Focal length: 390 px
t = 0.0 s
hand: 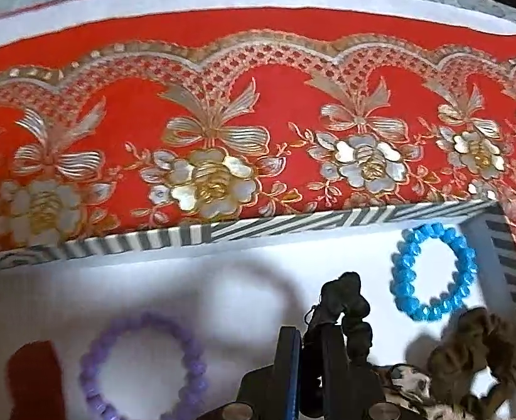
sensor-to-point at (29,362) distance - 5.9 inches
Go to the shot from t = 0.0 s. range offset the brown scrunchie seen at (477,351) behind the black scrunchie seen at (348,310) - 2.2 inches
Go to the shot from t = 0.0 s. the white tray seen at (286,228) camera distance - 7.8 inches
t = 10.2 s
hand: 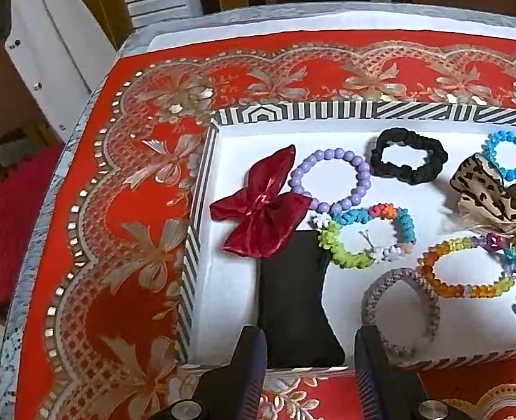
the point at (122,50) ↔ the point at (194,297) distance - 17.2 inches
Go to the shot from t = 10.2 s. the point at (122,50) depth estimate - 20.8 inches
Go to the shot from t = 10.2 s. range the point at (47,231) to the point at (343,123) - 11.9 inches
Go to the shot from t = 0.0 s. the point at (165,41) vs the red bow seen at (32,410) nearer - the red bow seen at (32,410)
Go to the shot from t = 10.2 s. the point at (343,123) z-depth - 13.6 inches
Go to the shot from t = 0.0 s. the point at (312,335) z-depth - 4.5 inches
